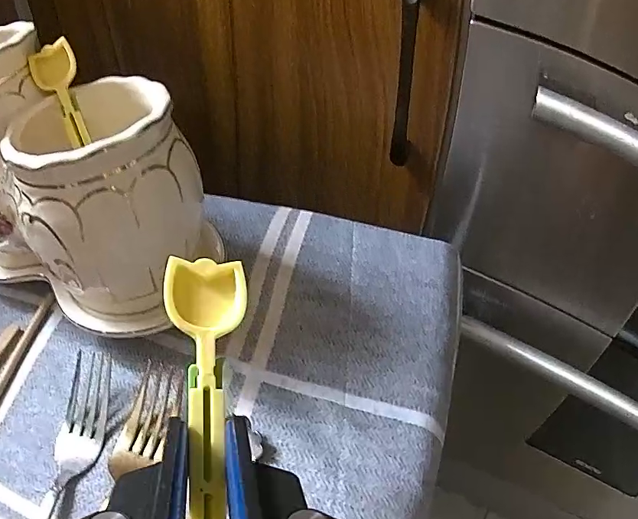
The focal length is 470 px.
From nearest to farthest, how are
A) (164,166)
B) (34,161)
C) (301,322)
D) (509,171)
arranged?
1. (34,161)
2. (164,166)
3. (301,322)
4. (509,171)

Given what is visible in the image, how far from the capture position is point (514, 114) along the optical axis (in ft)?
1.008

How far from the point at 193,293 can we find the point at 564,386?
14.21 inches

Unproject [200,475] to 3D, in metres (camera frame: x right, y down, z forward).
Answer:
(-0.026, 0.051, 0.100)

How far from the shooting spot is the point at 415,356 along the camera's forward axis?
0.801 feet

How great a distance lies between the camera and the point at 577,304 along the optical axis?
0.370 metres

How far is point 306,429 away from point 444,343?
95mm

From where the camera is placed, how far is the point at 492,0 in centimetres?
26.3

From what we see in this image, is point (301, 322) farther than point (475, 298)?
No

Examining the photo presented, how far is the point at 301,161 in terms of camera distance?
1.382 feet

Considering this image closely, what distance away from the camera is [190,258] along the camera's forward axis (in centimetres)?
23.0

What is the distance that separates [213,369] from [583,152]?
300 millimetres

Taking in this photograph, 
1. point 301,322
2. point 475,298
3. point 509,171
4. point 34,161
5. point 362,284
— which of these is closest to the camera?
point 34,161

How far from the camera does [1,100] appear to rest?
18.2cm

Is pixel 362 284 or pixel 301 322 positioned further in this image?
pixel 362 284

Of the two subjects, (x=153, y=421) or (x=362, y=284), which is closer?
(x=153, y=421)

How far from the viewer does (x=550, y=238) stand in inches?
13.77

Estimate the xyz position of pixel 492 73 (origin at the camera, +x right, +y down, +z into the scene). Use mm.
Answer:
(126, -130, 296)

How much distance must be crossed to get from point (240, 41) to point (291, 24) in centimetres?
5.3

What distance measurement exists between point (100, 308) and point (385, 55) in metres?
0.260

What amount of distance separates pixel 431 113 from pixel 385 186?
0.083m

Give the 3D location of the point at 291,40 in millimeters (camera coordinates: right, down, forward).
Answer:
(-13, -174, 347)

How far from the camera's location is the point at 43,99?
19.8 centimetres
